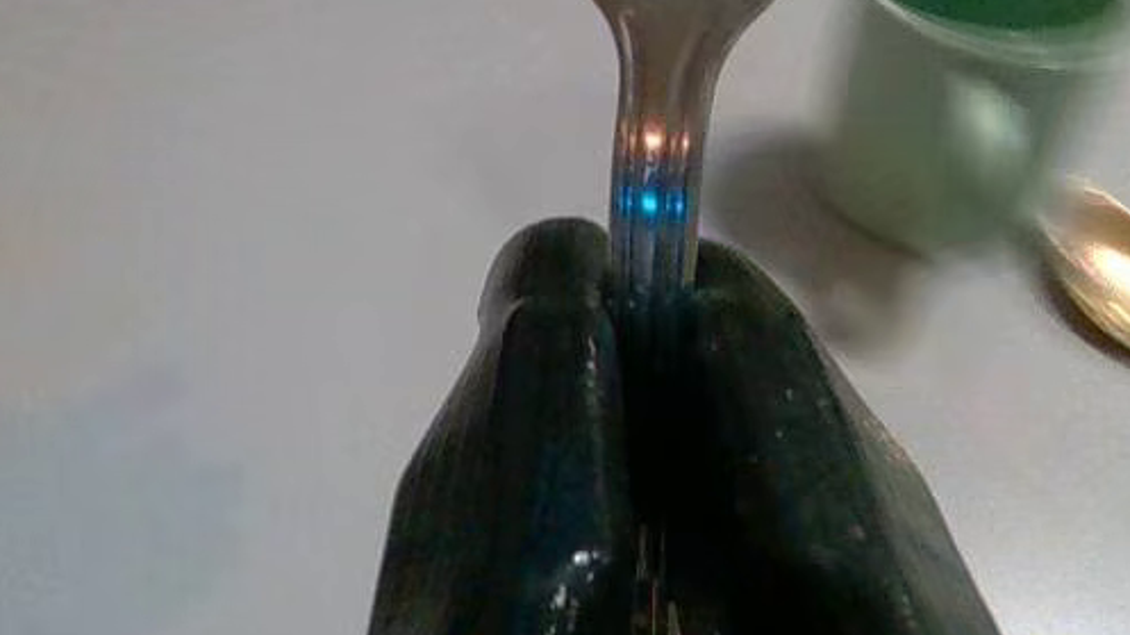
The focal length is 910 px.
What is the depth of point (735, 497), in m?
0.061
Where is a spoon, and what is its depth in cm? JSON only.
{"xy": [1115, 267], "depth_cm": 26.9}
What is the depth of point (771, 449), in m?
0.062
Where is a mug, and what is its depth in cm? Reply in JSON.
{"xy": [962, 85], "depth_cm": 24.7}
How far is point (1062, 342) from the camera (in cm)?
25.8
